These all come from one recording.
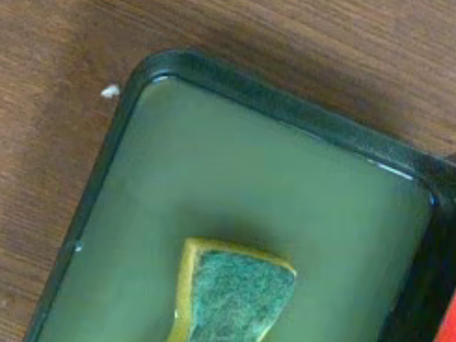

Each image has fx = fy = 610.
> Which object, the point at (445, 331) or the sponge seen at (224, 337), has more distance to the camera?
The point at (445, 331)
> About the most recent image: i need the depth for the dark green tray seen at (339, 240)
343 mm
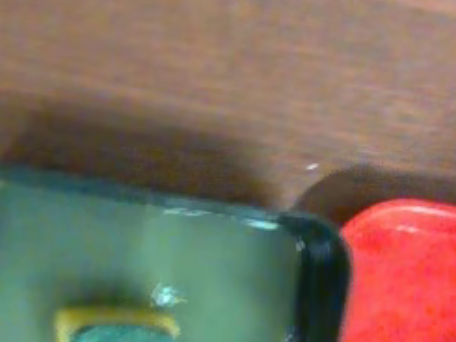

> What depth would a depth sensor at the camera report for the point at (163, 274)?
302 mm
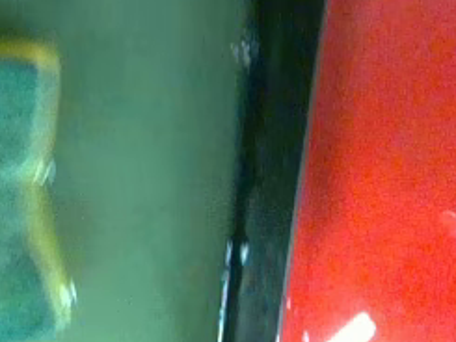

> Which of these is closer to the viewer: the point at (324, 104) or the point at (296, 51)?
The point at (296, 51)
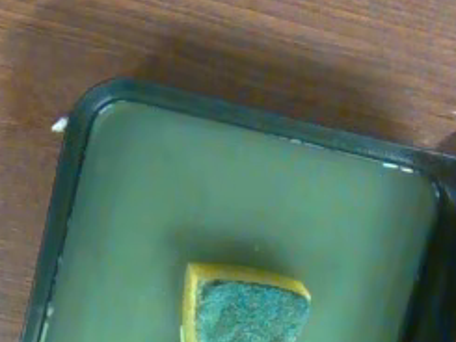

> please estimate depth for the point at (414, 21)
314 mm
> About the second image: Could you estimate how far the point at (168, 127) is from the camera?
308 mm
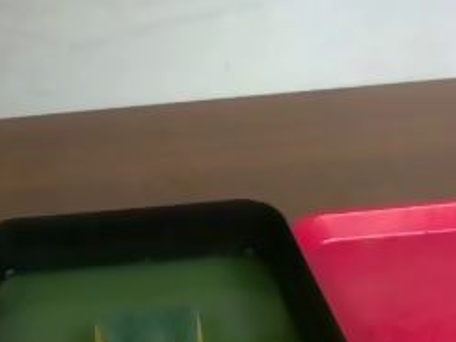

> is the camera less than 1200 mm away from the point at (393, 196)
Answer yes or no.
Yes
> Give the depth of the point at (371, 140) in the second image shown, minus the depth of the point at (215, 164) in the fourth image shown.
46 mm
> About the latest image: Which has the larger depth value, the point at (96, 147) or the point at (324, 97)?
The point at (324, 97)
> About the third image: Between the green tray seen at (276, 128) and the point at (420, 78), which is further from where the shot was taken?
The point at (420, 78)
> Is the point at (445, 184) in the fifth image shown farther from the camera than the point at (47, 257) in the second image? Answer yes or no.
Yes
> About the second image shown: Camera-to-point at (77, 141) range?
293 mm
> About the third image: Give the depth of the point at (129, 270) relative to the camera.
217 mm
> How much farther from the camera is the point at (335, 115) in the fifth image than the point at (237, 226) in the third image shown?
376 mm
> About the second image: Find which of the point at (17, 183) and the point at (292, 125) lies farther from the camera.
The point at (292, 125)
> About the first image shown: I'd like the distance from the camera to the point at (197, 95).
329 mm
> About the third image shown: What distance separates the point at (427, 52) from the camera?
228 mm
